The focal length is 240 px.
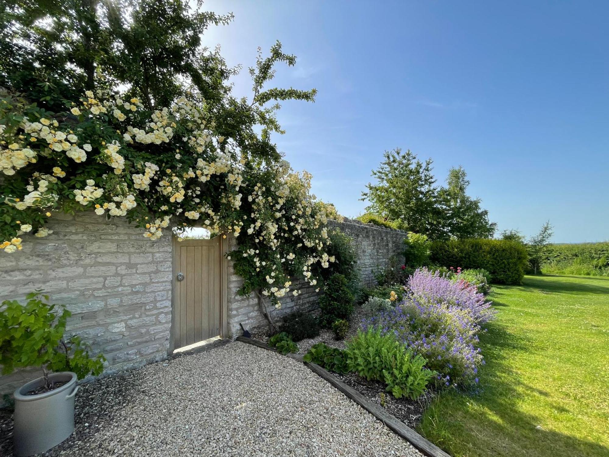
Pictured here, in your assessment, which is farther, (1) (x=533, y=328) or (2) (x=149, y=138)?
(1) (x=533, y=328)

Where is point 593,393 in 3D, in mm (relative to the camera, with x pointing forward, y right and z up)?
(3057, 3664, -2090)

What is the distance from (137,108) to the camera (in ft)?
9.82

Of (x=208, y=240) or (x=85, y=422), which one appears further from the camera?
(x=208, y=240)

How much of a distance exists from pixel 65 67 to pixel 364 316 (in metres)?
7.33

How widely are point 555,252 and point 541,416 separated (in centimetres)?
2587

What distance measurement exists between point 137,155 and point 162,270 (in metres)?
1.55

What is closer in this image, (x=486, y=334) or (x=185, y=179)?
(x=185, y=179)

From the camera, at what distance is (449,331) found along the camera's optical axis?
154 inches

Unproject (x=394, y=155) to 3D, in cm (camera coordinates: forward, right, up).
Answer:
(1828, 686, 554)

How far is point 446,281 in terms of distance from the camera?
5.75 metres

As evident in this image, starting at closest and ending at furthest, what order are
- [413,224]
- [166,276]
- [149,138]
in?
[149,138], [166,276], [413,224]

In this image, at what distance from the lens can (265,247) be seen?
4.31 m

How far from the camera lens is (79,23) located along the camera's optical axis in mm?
3752

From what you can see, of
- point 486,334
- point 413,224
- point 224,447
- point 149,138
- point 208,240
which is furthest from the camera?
point 413,224

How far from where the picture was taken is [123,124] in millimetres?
2830

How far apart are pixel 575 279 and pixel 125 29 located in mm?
22973

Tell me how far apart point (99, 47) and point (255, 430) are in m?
5.68

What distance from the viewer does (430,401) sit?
271 cm

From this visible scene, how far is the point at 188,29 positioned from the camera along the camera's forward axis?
4.85m

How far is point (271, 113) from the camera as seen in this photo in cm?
636

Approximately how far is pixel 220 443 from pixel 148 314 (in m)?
1.97

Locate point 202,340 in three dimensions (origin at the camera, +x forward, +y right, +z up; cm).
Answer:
(407, -173, -189)
